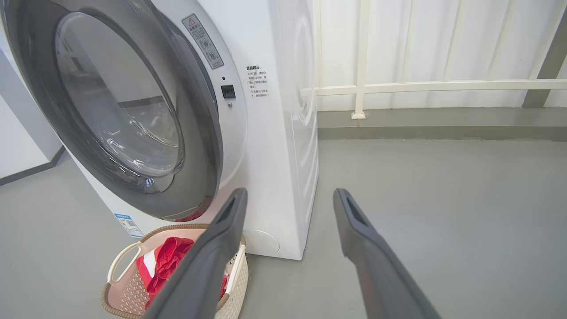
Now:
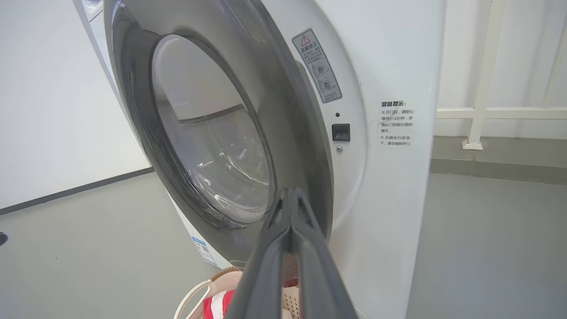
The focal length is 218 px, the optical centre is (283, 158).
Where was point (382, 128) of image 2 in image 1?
[250, 85]
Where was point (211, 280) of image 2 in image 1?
[141, 241]
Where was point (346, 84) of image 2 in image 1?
[225, 55]
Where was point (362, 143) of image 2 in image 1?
[242, 98]
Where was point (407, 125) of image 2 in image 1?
[264, 82]
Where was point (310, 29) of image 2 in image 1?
[193, 13]
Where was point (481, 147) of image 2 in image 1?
[364, 116]
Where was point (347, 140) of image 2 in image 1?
[233, 97]
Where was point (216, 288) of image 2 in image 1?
[147, 248]
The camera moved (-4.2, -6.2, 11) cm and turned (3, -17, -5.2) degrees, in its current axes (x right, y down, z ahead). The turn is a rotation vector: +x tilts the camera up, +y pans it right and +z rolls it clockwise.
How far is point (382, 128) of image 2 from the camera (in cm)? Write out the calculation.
In image 1: (250, 85)
Lens distortion: small
Without the rotation = (250, 85) rotated by (-3, 17, 5.2) degrees = (321, 98)
Parallax in x = 321 - 382 = -61 px
Pixels from centre = 321 - 283 = 38 px
Depth = (focal length * move right - pixels from centre * move ahead) / parallax = (218 * (-4.2) - 38 * 11) / (-61) = (-915.6 - 418) / (-61) = -1333.6 / (-61) = 21.9 cm
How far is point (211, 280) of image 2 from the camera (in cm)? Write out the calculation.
In image 1: (141, 241)
Lens distortion: small
Without the rotation = (141, 241) rotated by (-3, 17, 5.2) degrees = (212, 233)
Parallax in y = 233 - 280 = -47 px
Pixels from centre = 233 - 158 = 75 px
Depth = (focal length * move down - pixels from centre * move ahead) / parallax = (218 * (-6.2) - 75 * 11) / (-47) = (-1351.6 - 825) / (-47) = -2176.6 / (-47) = 46.3 cm
